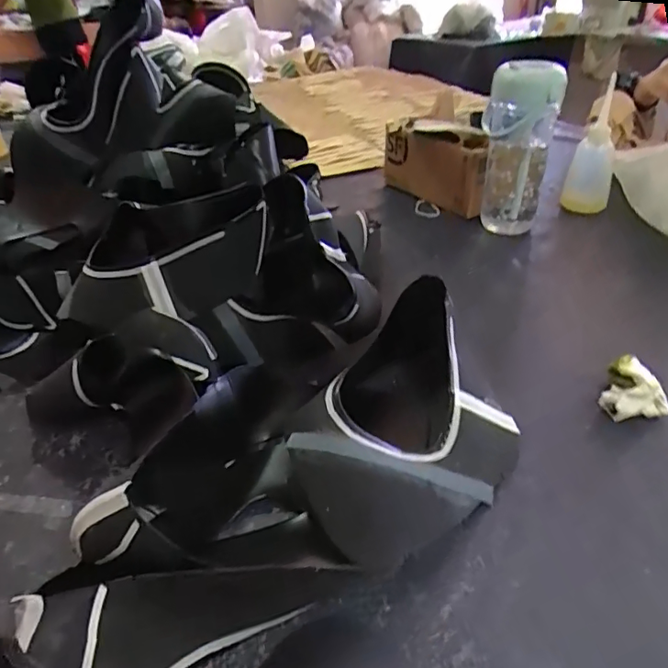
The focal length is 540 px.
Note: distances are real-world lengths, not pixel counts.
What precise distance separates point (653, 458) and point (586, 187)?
519mm

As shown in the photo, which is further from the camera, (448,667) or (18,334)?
(18,334)

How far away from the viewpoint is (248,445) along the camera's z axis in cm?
45.4

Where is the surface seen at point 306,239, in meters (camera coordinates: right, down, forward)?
(-0.030, -0.101, 0.573)

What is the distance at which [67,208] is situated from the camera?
703mm

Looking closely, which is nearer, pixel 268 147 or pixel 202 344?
pixel 202 344

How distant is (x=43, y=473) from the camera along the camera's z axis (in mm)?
443

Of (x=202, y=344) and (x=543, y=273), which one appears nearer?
(x=202, y=344)

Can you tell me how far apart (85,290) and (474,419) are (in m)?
0.40

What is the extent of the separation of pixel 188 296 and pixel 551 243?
501 millimetres

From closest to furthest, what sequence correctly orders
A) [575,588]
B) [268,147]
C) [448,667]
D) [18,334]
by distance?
[448,667] < [575,588] < [18,334] < [268,147]

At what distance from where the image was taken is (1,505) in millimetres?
411

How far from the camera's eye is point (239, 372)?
1.514ft

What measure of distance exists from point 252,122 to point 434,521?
53.0 cm

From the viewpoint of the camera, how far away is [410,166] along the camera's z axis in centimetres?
91.6

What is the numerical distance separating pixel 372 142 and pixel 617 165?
1.752ft

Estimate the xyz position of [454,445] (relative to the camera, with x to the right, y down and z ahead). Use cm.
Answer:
(9.4, 8.7, 42.3)

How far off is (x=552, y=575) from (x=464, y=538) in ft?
0.19

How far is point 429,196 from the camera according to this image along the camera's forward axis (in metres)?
0.89

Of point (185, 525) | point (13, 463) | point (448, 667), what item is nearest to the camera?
point (448, 667)

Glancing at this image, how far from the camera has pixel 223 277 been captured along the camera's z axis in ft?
1.86

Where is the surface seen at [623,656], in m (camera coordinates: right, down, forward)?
(0.166, 0.185, 0.309)

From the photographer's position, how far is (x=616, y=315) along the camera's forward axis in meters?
0.59
